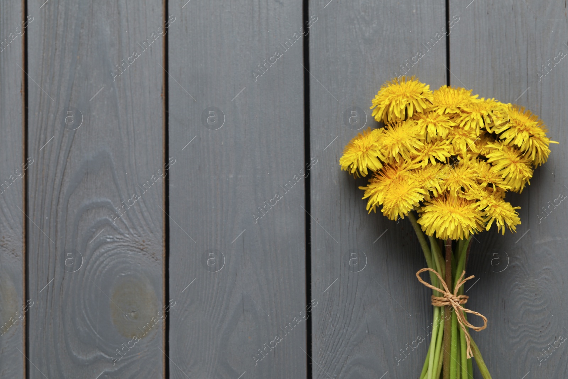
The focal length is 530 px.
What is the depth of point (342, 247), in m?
0.39
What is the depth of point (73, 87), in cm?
39.3
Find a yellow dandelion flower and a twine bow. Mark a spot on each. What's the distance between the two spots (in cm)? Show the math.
Yellow dandelion flower: at (450, 217), depth ≈ 32.9 cm
Twine bow: at (455, 304), depth ≈ 35.5 cm
Gap in the image plane ≈ 6.0 cm
Depth gap = 35.5 - 32.9 = 2.6 cm
Total distance = √(gap in the image plane² + depth gap²) = √(6.0² + 2.6²) = 6.5 cm
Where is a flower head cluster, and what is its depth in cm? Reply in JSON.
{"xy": [447, 157], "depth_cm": 34.7}
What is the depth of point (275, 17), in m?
0.40
